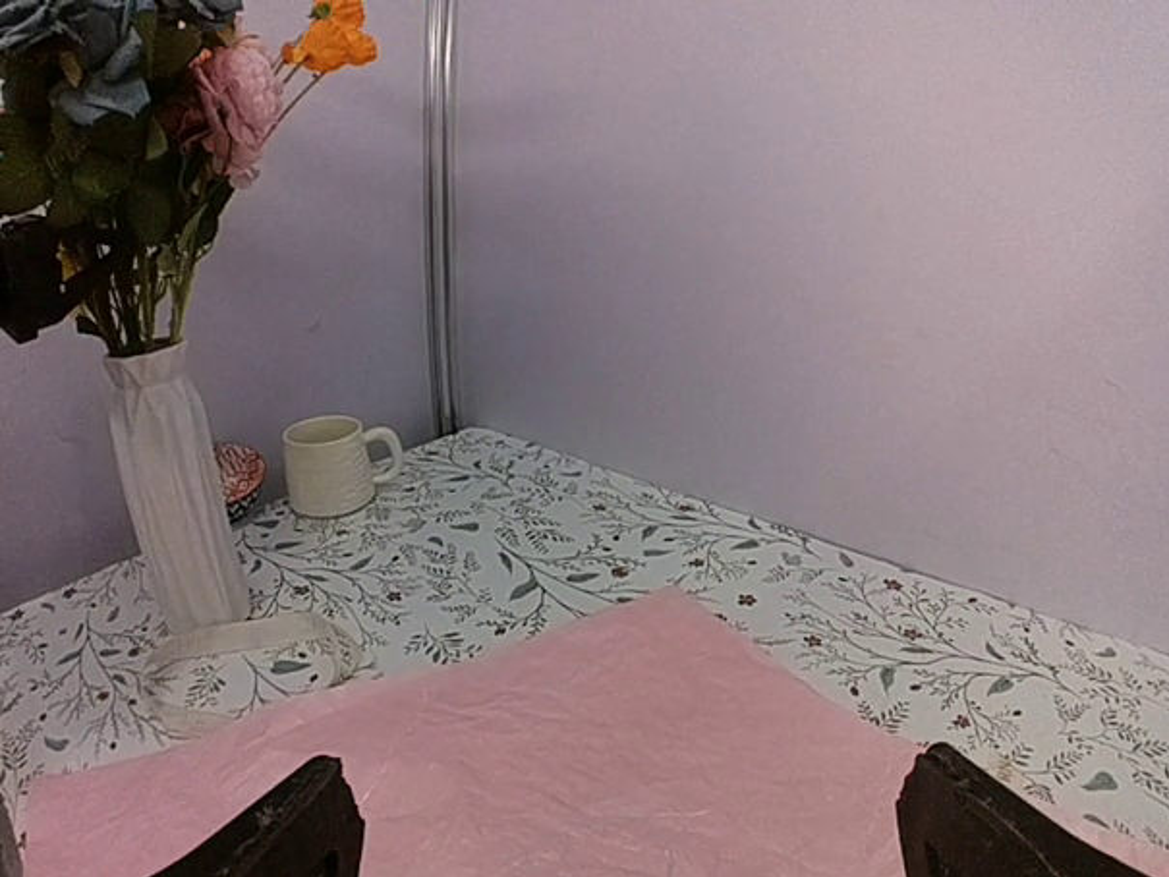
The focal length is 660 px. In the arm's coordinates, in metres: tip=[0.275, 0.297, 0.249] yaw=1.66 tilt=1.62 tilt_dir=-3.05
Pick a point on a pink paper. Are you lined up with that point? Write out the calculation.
Pink paper: at (625, 767)
Spot straight below the gripper: below the image
Offset right in the image ≈ 0.002 m
Offset up in the image ≈ 0.212 m
Image right, in the arm's axes = (cos(yaw), sin(yaw)) = (cos(1.66), sin(1.66)) = (-0.089, 0.996)
Image up, in the arm's axes = (-sin(yaw), cos(yaw)) = (-0.996, -0.089)
Move = offset right × image right + offset up × image up = 0.002 × (-0.089, 0.996) + 0.212 × (-0.996, -0.089) = (-0.211, -0.017) m
Goal = tip + move = (0.275, 0.297) + (-0.211, -0.017) = (0.064, 0.280) m
Length of the move = √((-0.211)² + (-0.017)²) = 0.212 m
Lined up (within 0.02 m)? 0.212 ≥ 0.02, so no
